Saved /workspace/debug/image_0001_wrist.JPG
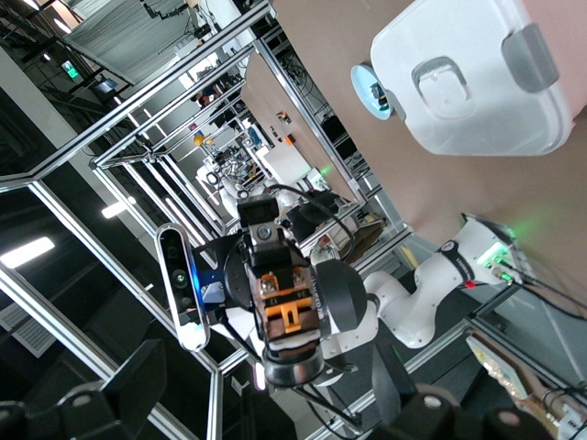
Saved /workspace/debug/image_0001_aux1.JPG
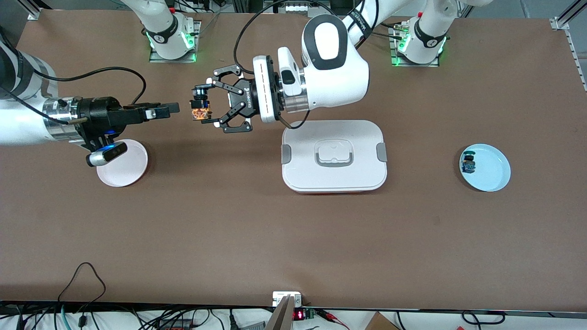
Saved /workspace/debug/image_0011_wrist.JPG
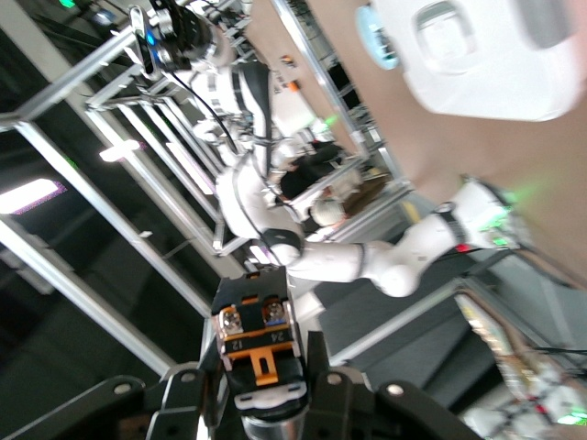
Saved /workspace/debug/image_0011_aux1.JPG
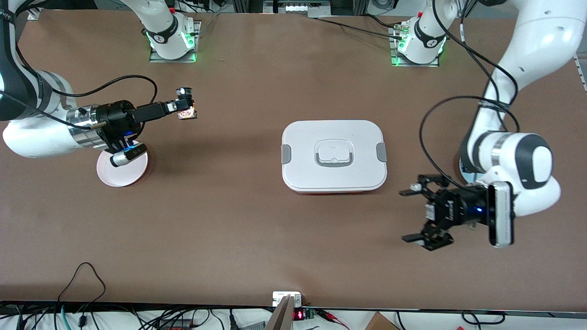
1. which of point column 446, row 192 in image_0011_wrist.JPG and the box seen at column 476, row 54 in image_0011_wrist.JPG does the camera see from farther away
point column 446, row 192 in image_0011_wrist.JPG
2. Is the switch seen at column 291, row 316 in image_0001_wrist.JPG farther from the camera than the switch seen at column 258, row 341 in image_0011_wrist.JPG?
Yes
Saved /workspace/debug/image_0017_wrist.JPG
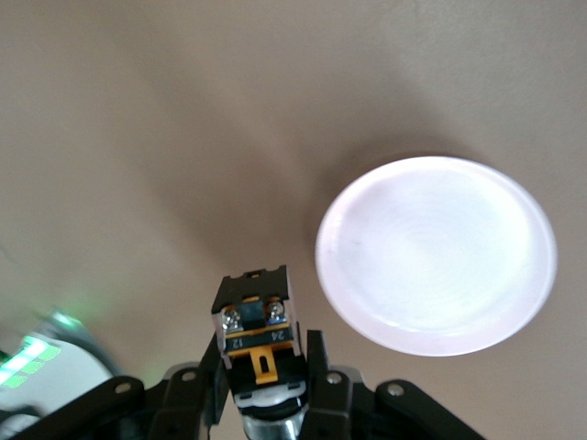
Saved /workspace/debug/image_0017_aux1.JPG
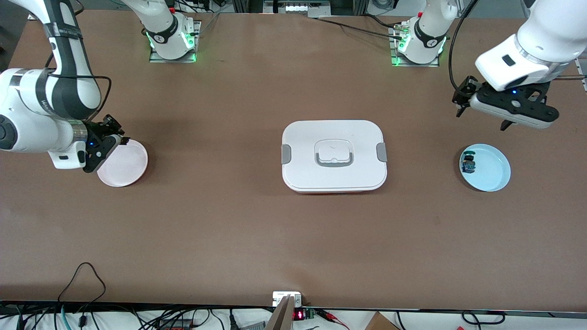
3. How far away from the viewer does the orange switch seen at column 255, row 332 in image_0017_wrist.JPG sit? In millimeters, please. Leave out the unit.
126
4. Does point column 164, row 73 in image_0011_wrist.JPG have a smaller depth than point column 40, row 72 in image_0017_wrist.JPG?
No
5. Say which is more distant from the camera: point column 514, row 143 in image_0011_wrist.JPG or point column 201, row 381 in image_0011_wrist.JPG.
point column 514, row 143 in image_0011_wrist.JPG
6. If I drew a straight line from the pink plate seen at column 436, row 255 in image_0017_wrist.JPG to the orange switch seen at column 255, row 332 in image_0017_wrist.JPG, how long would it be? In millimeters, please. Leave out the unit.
224
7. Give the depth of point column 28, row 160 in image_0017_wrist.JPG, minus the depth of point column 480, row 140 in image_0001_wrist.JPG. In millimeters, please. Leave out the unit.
-97
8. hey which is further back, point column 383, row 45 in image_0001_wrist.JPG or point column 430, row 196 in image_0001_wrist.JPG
point column 430, row 196 in image_0001_wrist.JPG
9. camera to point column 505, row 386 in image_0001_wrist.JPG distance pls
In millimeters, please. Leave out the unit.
1732
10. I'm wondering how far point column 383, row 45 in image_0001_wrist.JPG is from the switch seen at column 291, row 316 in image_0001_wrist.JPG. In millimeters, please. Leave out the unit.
486
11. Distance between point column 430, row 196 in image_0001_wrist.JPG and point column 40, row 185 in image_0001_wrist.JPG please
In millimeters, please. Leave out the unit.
1479
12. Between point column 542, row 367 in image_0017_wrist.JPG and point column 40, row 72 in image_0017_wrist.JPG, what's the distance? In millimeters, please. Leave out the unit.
567
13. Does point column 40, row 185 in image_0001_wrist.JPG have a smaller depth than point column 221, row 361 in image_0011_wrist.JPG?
No
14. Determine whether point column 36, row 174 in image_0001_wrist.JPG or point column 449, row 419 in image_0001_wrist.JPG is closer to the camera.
point column 449, row 419 in image_0001_wrist.JPG
